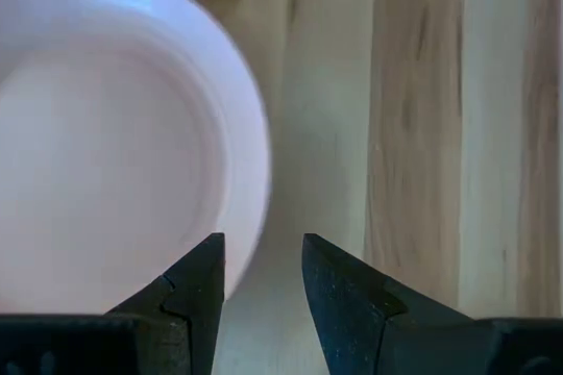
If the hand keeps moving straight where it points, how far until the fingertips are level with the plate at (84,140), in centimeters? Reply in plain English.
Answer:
The forward offset of the plate at (84,140) from the gripper's fingertips along the gripper's axis is 7.9cm.
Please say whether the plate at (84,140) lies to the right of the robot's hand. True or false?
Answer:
False
